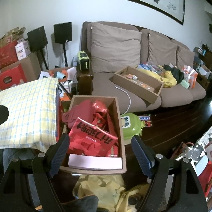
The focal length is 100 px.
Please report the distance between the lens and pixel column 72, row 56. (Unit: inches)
about 43.3 in
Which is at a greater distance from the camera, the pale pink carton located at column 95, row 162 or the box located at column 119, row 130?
the box
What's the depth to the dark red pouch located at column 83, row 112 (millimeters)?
about 360 mm
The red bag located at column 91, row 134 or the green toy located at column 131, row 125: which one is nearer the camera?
the red bag
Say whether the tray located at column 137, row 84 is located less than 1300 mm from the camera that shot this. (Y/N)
Y
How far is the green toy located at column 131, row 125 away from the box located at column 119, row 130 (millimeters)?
about 272 mm
